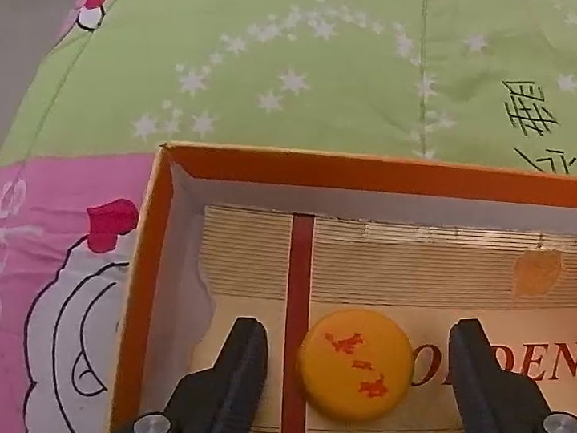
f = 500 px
How broad is the yellow bottle cap at 357,362 in cm? No need to be exact. Answer in JSON.
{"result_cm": 3}

What distance separates the orange-rimmed cardboard box at 451,180 from the camera in cm? No need to be exact. Answer in JSON.
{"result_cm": 13}

